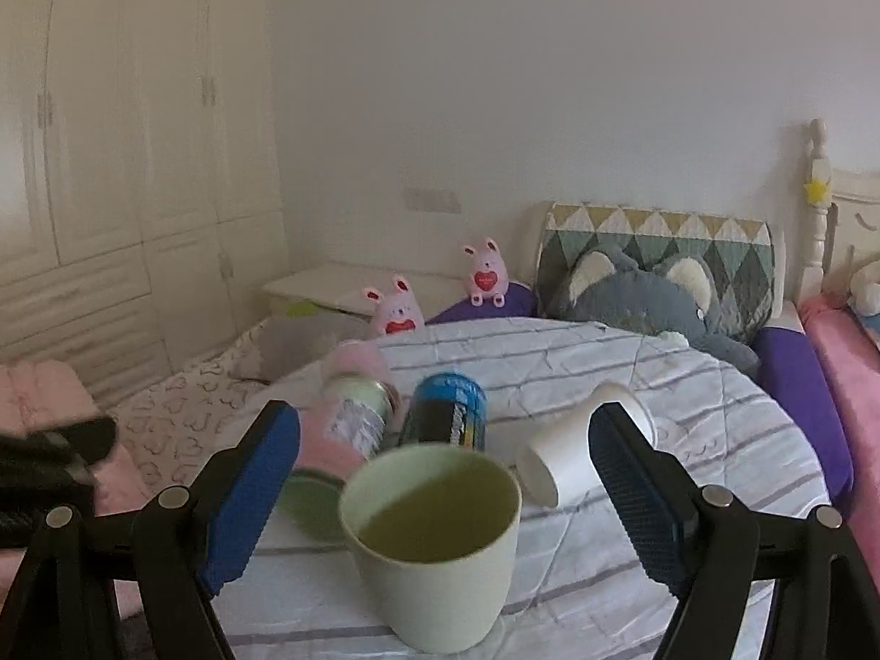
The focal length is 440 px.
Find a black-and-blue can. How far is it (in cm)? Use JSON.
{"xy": [448, 404], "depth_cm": 32.2}
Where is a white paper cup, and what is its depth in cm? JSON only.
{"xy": [555, 469], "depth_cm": 25.5}
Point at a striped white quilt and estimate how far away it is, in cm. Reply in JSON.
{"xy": [571, 643], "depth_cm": 17.1}
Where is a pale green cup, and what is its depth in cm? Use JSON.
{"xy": [428, 517], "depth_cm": 21.3}
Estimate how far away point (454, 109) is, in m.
1.489
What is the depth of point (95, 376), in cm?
140.7
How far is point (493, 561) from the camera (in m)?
0.152
